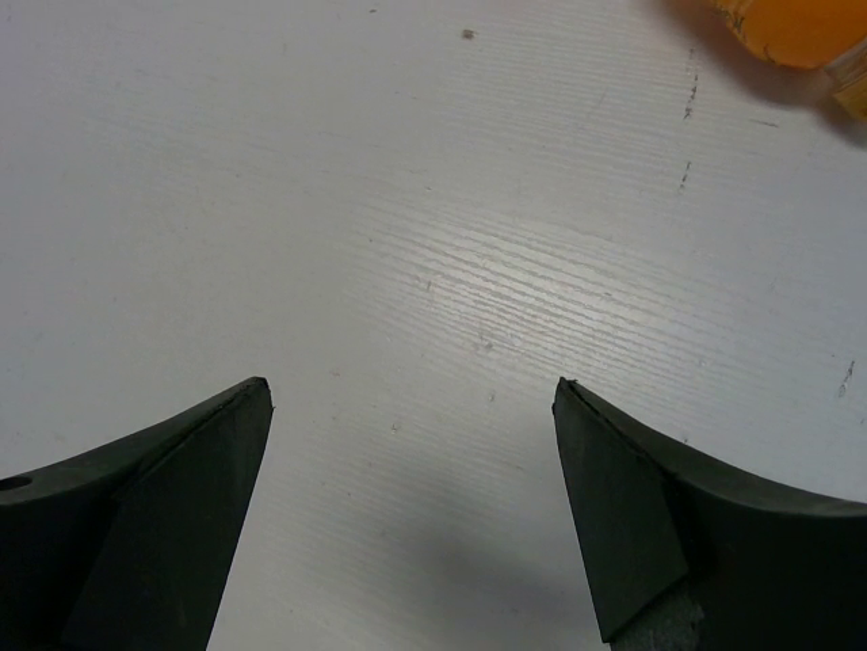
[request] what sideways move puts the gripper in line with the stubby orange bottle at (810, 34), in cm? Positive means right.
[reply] +14.7
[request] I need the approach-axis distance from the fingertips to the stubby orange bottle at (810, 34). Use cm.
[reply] 13.2
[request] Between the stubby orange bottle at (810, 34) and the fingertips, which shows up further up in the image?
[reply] the stubby orange bottle at (810, 34)
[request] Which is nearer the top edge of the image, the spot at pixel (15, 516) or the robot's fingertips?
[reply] the robot's fingertips
